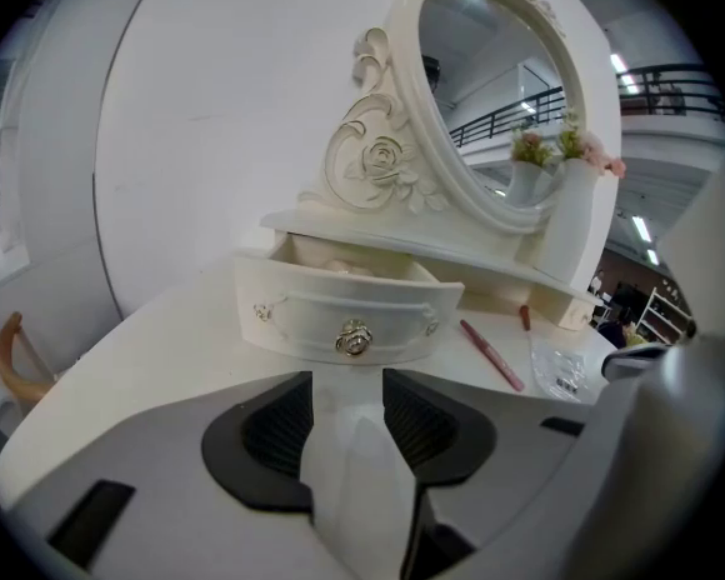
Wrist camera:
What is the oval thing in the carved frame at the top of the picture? A mirror.
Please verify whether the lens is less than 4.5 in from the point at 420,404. yes
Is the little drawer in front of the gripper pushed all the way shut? No, it's pulled open.
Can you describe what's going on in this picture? A gripper with black fingertips is positioned in front of a white vanity table that has an open drawer and an ornate oval mirror. A few small items lie on the tabletop to the right, near a white vase of flowers. Behind it is a large indoor space with an upper-level railing and bright ceiling lights.
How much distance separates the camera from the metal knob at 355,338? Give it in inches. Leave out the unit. 5.0
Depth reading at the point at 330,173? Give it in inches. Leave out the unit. 9.7
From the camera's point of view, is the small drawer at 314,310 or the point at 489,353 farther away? point at 489,353
